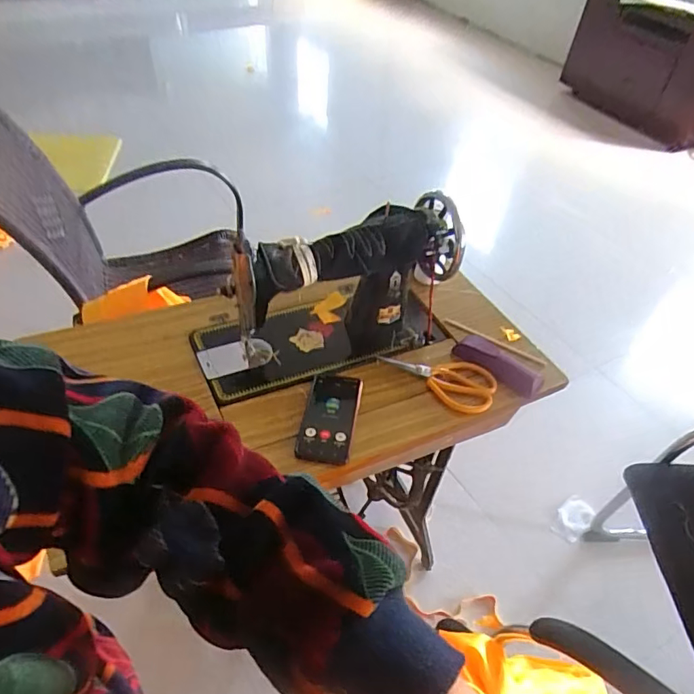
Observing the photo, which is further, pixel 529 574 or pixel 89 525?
pixel 529 574

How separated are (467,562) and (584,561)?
303 millimetres

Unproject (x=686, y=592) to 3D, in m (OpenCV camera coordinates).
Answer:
(0.676, 0.490, 0.966)

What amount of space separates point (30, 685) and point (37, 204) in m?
1.331

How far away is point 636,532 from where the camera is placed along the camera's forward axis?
1349 mm

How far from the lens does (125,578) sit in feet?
0.881

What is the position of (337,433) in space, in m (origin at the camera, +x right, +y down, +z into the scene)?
(-0.013, 0.124, 0.711)

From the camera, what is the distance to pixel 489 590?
1.321 meters

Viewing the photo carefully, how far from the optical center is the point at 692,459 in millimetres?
1102

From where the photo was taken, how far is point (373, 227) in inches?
31.09

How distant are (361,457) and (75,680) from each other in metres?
0.506

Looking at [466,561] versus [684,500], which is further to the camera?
[466,561]

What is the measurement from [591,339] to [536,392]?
1395 millimetres

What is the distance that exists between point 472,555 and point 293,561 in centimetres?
128.1

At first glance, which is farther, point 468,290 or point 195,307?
point 468,290

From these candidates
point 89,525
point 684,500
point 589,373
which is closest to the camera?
point 89,525

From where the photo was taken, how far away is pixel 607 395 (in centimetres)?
184.6

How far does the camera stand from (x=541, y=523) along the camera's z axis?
4.602 feet

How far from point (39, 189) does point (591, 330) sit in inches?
74.65

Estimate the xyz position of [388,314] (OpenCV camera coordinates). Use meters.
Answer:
(0.067, -0.047, 0.854)

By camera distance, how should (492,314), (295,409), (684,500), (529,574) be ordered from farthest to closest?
1. (529,574)
2. (684,500)
3. (492,314)
4. (295,409)

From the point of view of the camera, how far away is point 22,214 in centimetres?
117.0

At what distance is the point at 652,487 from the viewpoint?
3.557 feet
